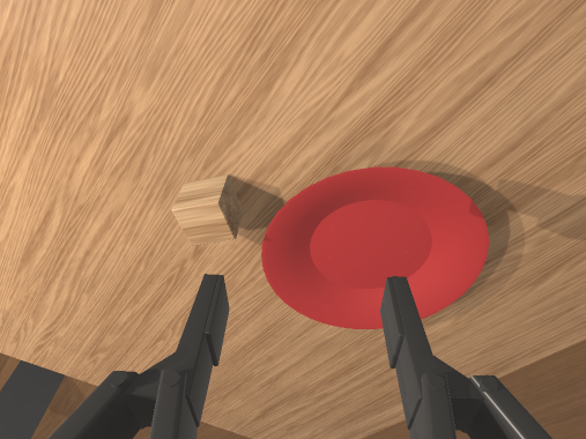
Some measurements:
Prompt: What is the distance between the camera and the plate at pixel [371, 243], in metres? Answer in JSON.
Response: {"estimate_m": 0.315}

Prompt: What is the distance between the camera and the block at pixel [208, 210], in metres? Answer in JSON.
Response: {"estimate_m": 0.264}

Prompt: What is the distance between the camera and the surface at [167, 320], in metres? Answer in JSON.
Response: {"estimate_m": 0.400}

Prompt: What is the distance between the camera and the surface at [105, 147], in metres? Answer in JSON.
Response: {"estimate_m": 0.277}

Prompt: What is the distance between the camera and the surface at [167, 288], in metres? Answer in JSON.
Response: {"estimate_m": 0.369}

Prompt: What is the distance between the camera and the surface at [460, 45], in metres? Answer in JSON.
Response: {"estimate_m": 0.222}

